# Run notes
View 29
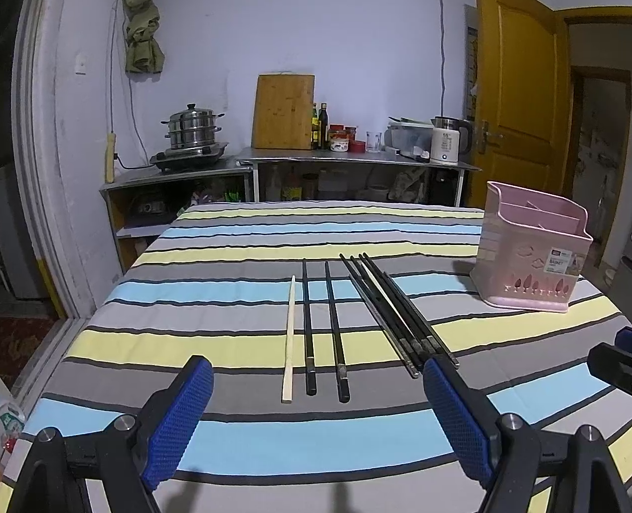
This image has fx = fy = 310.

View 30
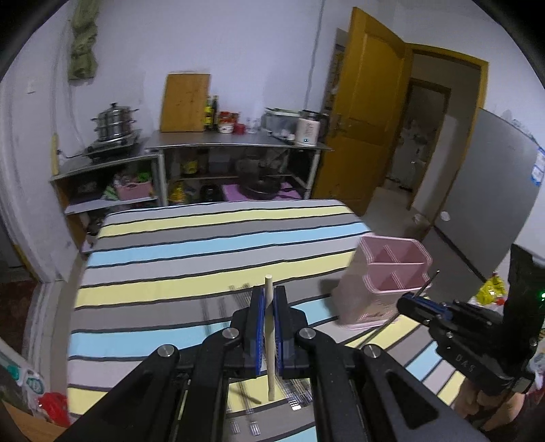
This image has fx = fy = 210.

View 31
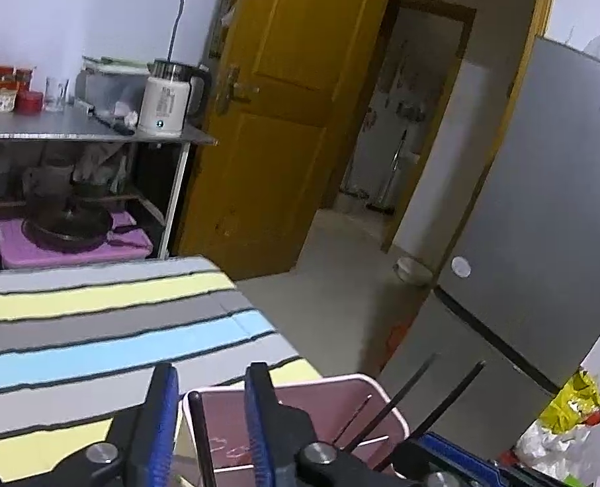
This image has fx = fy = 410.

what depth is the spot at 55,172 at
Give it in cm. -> 125.0 centimetres.
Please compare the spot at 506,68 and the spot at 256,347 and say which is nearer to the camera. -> The spot at 256,347.
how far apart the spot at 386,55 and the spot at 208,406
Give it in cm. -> 360.9 centimetres.
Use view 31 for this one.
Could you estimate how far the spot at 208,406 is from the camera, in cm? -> 22.9 centimetres.
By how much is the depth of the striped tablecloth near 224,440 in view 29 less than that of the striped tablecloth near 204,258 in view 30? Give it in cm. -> 23.4 centimetres.
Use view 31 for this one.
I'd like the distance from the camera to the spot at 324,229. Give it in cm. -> 306.9 centimetres.
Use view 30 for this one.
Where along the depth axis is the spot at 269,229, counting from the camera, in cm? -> 52.8 centimetres.
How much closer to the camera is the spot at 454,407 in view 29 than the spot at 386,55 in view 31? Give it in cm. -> 318.8 centimetres.
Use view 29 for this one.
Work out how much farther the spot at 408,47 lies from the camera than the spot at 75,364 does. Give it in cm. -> 123.8 centimetres.
